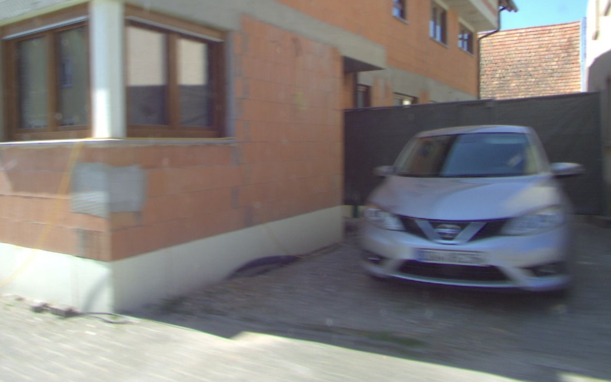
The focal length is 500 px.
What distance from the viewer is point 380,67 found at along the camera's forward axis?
983cm

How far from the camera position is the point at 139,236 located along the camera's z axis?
4538mm

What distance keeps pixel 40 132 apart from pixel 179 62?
63.4 inches

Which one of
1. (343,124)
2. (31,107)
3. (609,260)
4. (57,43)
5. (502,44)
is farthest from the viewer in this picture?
(502,44)

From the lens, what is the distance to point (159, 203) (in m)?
4.76

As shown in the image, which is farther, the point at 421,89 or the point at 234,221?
the point at 421,89

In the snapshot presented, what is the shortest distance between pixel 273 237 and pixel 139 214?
231cm

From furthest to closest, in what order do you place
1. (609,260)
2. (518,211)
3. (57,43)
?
1. (609,260)
2. (57,43)
3. (518,211)

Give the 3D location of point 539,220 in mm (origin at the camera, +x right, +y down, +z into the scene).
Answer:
(1892, 218, 4430)

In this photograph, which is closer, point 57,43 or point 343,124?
point 57,43

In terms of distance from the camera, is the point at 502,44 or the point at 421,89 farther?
the point at 502,44

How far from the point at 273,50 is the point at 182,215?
2.57 metres

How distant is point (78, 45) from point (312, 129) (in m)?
3.66

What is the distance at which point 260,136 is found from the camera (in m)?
6.26

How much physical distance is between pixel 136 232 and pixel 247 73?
241 centimetres

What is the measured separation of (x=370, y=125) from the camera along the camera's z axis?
387 inches

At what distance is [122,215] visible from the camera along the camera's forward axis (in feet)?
14.4

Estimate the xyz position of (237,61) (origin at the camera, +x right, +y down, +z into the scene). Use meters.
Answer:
(-0.80, -1.45, 5.77)

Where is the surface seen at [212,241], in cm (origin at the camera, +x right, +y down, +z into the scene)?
(-102, 53, 547)

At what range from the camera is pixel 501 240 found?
424 cm

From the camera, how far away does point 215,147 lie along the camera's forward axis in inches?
217

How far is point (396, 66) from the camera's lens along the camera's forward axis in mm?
12881

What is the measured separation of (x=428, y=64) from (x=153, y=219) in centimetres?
1239
